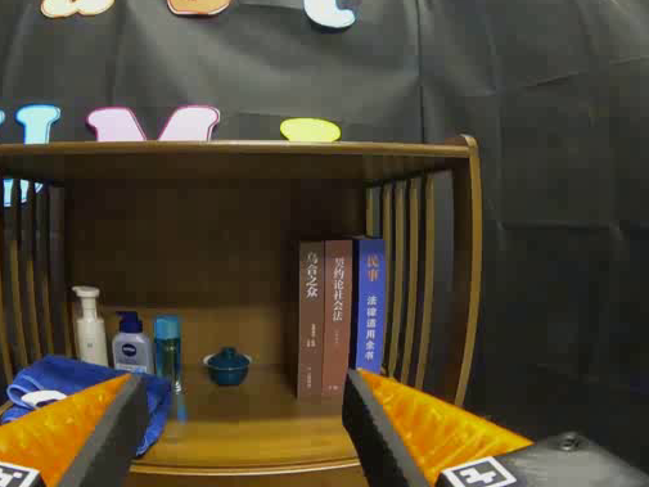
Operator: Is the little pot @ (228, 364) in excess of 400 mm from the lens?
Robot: yes
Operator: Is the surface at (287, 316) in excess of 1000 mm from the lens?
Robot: no
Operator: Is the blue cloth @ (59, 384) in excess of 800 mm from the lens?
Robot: no
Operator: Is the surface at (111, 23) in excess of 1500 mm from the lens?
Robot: no
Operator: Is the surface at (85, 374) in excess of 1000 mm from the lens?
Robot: no
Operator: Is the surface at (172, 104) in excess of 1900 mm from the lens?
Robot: no
